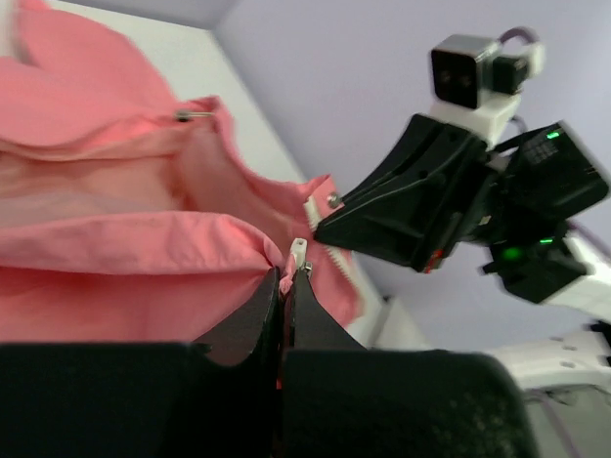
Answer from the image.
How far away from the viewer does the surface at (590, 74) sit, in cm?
About 60.2 cm
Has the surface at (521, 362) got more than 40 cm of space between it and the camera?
Yes
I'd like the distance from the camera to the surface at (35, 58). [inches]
About 16.1 in
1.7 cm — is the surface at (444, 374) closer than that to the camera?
No
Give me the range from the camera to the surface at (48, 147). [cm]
About 30.7 cm
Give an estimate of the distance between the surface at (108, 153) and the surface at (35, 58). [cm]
About 17.6 cm
